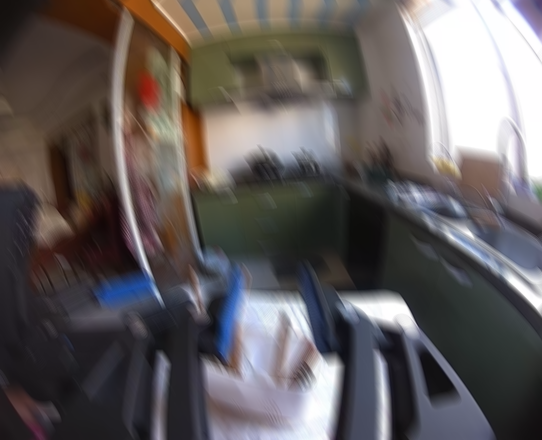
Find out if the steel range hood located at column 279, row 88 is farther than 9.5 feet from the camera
No

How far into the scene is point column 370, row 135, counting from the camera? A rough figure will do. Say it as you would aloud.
Six feet

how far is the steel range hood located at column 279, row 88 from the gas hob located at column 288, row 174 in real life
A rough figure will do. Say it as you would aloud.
Three feet

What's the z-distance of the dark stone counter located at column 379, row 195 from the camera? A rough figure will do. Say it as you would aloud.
Three feet

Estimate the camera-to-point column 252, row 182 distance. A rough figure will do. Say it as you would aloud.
Six feet

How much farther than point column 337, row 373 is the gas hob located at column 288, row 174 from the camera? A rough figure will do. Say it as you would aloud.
Six feet

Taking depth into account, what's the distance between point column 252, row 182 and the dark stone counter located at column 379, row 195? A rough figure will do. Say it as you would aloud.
Four feet

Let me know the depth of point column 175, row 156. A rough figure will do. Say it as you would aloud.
Five feet

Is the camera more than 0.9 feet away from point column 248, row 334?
No

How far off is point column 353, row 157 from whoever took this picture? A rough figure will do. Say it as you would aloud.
Seven feet

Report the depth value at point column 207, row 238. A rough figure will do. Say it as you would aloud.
Six feet

